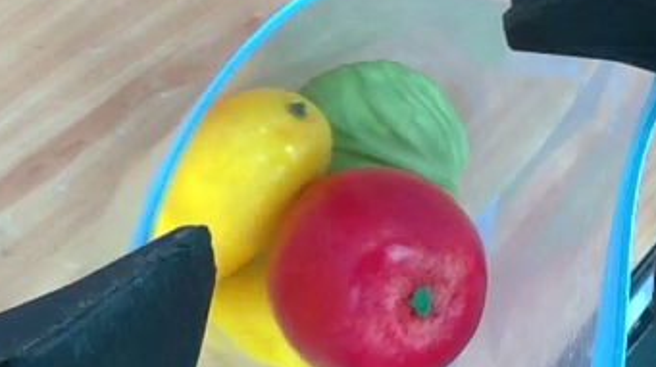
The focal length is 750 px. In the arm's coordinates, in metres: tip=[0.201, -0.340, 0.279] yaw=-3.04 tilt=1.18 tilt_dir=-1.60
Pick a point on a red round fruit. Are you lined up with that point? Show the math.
Red round fruit: pixel (378, 264)
Going straight down, the gripper lands at: (340, 299)
Offset right in the image ≈ 0.010 m
Offset up in the image ≈ 0.011 m
Image right, in the arm's axes = (cos(yaw), sin(yaw)) = (cos(-3.04), sin(-3.04)) = (-0.995, -0.101)
Image up, in the arm's axes = (-sin(yaw), cos(yaw)) = (0.101, -0.995)
Move = offset right × image right + offset up × image up = 0.010 × (-0.995, -0.101) + 0.011 × (0.101, -0.995) = (-0.009, -0.012) m
Target = tip + move = (0.201, -0.340) + (-0.009, -0.012) = (0.192, -0.352) m
Length of the move = √((-0.009)² + (-0.012)²) = 0.015 m
Lined up (within 0.02 m)? 0.015 < 0.02, so yes
